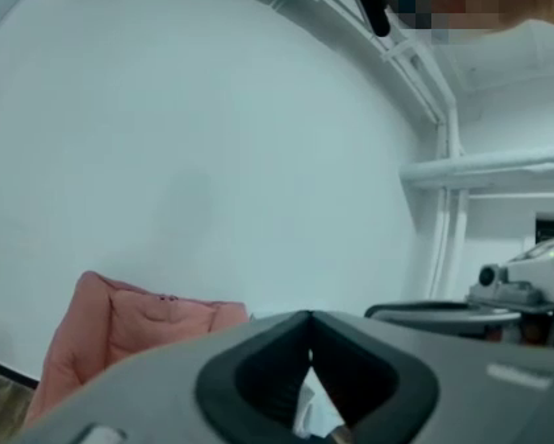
Prompt: is the camera less than 30 inches away from pixel [362, 262]
Response: No

Prompt: What's the distance to pixel [290, 48] from the camera position, in inches?
Response: 46.8

Prompt: Under 20 inches from the camera, pixel [131, 198]?
Response: No

Prompt: Pixel [397, 46] or pixel [222, 307], which one's closer?
Response: pixel [222, 307]

